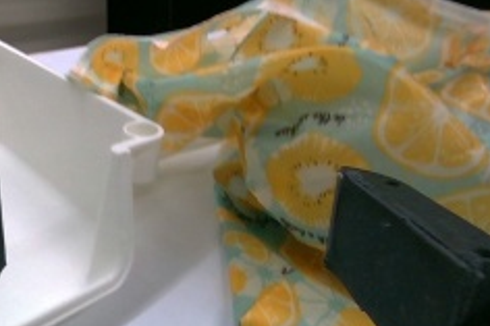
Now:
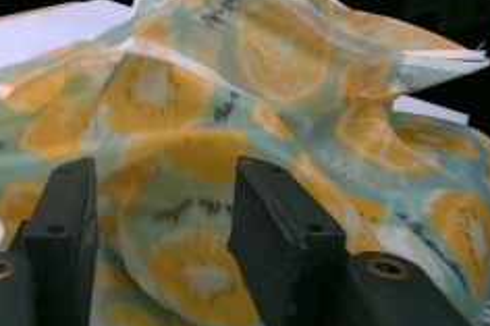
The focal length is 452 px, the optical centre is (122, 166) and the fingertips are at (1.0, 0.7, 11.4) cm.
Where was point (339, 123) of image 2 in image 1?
[442, 83]
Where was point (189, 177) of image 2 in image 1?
[306, 101]
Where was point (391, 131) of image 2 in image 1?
out of view
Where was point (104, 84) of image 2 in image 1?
[240, 38]
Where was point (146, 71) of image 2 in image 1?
[275, 29]
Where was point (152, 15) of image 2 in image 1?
out of view
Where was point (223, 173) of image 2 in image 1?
[335, 93]
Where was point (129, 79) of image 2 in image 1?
[261, 36]
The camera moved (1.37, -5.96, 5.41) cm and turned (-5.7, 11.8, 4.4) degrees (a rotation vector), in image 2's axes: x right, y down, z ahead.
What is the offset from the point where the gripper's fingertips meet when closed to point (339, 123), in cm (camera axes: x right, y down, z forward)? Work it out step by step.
Same point in image 1: (442, 83)
Lens distortion: small
Corrected for the turn = (442, 83) rotated by (5.7, -11.8, -4.4) degrees = (316, 28)
Parallax in y = 28 - 123 = -95 px
Pixels from centre = 28 - 166 = -138 px
Depth = (focal length * move down - pixels from centre * move ahead) / parallax = (452 * (-5.96) - (-138) * 5.41) / (-95) = (-2693.92 - (-746.58)) / (-95) = -1947.34 / (-95) = 20.5 cm
Right of the camera = (x - centre x) * depth / focal length = (339 - 122) * 20.5 / 452 = 9.8 cm
Down from the camera = (y - centre y) * depth / focal length = (123 - 166) * 20.5 / 452 = -2.0 cm
From the fingertips = (right, down, depth) - fingertips = (9.8, -2.0, 20.5) - (1.0, 0.7, 11.4) = (8.8, -2.7, 9.1) cm
Between the fingers? no
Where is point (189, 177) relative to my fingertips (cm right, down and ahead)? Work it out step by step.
Same point in image 1: (306, 101)
Lens distortion: small
Corrected for the turn = (306, 101) rotated by (5.7, -11.8, -4.4) degrees = (200, 49)
Parallax in y = 49 - 177 = -128 px
Pixels from centre = 49 - 166 = -117 px
Depth = (focal length * move down - pixels from centre * move ahead) / parallax = (452 * (-5.96) - (-117) * 5.41) / (-128) = (-2693.92 - (-632.97)) / (-128) = -2060.95 / (-128) = 16.1 cm
Right of the camera = (x - centre x) * depth / focal length = (189 - 122) * 16.1 / 452 = 2.4 cm
Down from the camera = (y - centre y) * depth / focal length = (177 - 166) * 16.1 / 452 = 0.4 cm
From the fingertips = (right, down, depth) - fingertips = (2.4, 0.4, 16.1) - (1.0, 0.7, 11.4) = (1.4, -0.3, 4.7) cm
Between the fingers? no
